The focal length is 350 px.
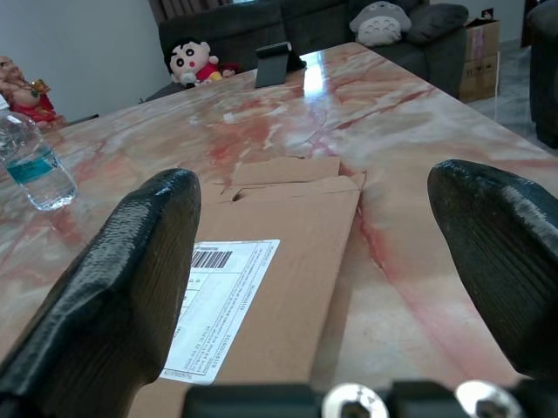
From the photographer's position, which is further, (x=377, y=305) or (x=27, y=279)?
(x=27, y=279)

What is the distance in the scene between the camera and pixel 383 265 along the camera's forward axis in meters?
0.20

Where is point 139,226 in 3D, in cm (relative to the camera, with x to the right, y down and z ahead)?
(-2.4, 0.4, 6.4)

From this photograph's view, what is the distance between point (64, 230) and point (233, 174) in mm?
182

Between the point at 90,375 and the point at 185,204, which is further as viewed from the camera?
the point at 185,204

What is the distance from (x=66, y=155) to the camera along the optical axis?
64.8 cm

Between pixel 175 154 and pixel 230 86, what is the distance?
1.195 ft

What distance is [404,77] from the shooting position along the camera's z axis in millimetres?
487

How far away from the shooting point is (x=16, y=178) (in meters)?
0.41

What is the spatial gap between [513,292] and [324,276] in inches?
5.50

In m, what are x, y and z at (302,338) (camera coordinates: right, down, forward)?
(0.014, 0.066, 0.172)

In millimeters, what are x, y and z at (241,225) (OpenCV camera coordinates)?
(-25, 16, 274)

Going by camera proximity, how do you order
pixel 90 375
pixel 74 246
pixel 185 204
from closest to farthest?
1. pixel 90 375
2. pixel 185 204
3. pixel 74 246

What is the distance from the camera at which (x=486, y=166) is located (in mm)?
83

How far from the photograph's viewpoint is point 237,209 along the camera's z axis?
0.30 m

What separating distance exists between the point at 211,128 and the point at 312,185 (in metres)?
0.29

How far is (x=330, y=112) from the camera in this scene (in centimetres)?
44.7

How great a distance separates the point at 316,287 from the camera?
19.7 centimetres

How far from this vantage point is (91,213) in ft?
1.25

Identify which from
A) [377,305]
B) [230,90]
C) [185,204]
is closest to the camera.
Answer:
[185,204]

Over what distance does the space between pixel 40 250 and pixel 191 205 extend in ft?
1.06

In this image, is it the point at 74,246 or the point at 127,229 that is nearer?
the point at 127,229

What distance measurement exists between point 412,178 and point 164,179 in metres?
0.23
